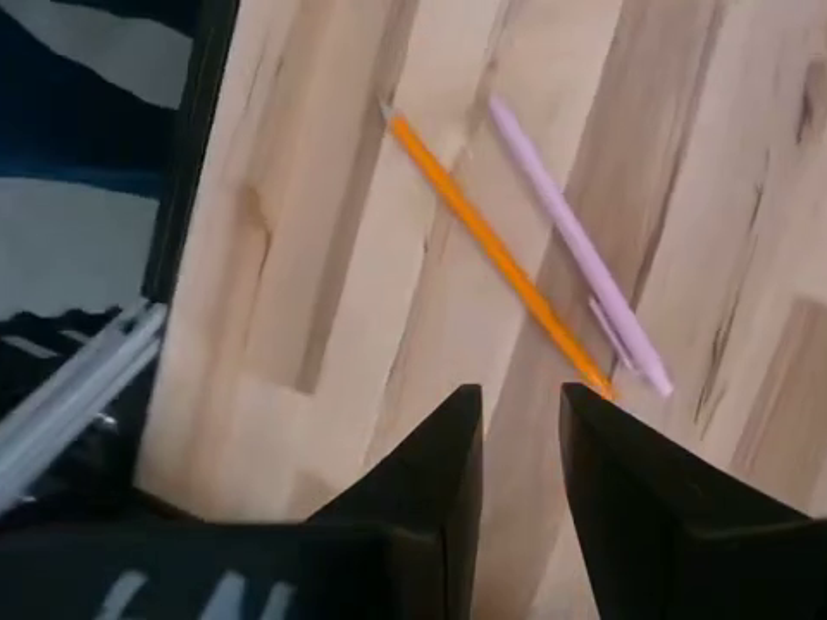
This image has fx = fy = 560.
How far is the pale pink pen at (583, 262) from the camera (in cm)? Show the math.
Actual size ≈ 14.4 cm
Edge pixels: (489, 104), (661, 393)
Size in pixels = √((661 − 489)² + (393 − 104)²) = 336 px
Distance = focal length × actual size ÷ size in pixels = 560 × 14.4 ÷ 336 = 24.0 cm
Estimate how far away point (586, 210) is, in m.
0.238
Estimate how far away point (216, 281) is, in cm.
29.1
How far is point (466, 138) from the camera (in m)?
0.250
